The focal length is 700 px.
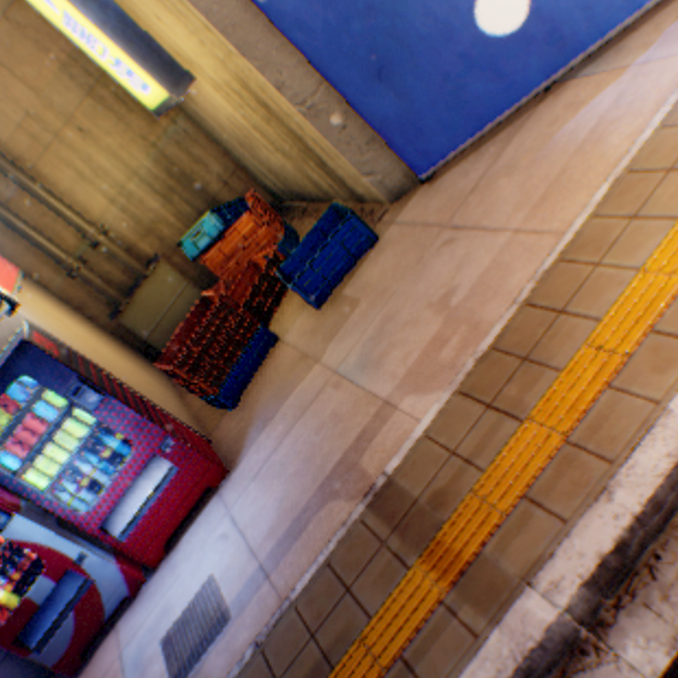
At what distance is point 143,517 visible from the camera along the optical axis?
5.93m

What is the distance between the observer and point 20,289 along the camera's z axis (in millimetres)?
7309

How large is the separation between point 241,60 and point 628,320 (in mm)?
4382

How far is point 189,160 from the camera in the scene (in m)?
9.91

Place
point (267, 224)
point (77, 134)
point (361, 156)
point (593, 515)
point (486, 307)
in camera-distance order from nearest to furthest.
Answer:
point (593, 515) < point (486, 307) < point (361, 156) < point (267, 224) < point (77, 134)

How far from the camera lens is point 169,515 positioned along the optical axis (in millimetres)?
6007

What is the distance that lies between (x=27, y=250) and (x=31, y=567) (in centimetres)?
496

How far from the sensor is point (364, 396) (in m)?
5.28

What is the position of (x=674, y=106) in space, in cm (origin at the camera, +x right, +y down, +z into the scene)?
(210, -143, 470)

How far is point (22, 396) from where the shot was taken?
5.54 metres

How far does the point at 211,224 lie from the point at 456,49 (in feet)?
10.9

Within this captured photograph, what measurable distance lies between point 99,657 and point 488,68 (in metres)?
5.99

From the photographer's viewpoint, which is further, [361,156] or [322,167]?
[322,167]

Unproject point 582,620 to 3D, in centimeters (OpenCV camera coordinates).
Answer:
(106, 123, 297)

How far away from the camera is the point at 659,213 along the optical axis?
4133 millimetres

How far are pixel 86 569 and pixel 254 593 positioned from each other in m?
1.97

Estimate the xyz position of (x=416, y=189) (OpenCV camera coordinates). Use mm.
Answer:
(739, -1409, 7053)

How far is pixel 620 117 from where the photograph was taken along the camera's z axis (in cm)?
510

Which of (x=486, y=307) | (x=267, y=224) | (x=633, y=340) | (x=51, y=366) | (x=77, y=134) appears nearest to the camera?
(x=633, y=340)

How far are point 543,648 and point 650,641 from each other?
1.39 ft

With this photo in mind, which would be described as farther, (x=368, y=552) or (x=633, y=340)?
(x=368, y=552)

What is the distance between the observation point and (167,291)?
9.65m

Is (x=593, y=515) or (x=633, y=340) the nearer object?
(x=593, y=515)
